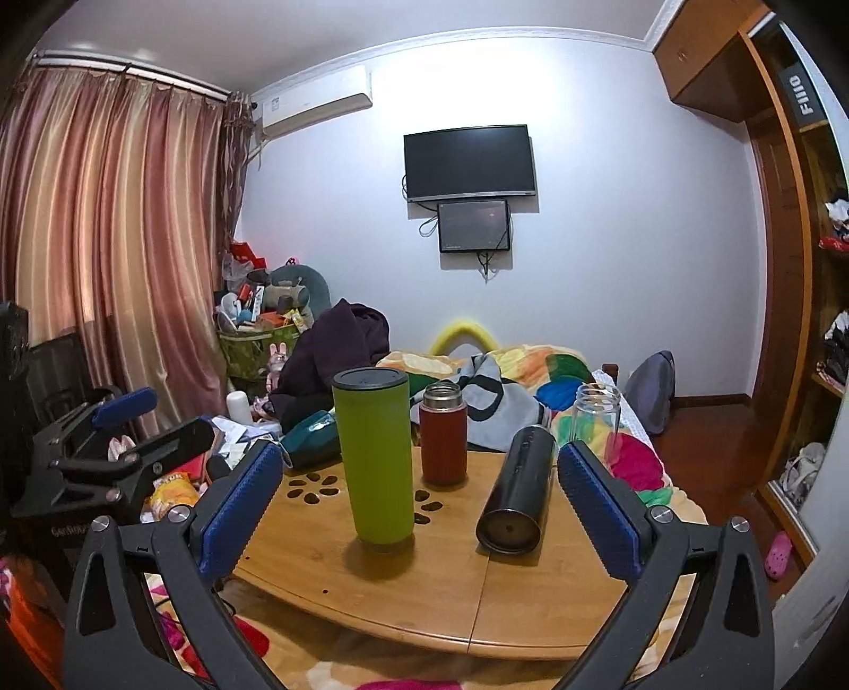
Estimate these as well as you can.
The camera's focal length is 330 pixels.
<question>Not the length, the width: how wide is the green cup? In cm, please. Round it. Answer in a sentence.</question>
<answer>The span of the green cup from edge to edge is 6 cm.</answer>
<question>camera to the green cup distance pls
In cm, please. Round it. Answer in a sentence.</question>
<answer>The picture puts the green cup at a depth of 25 cm.</answer>
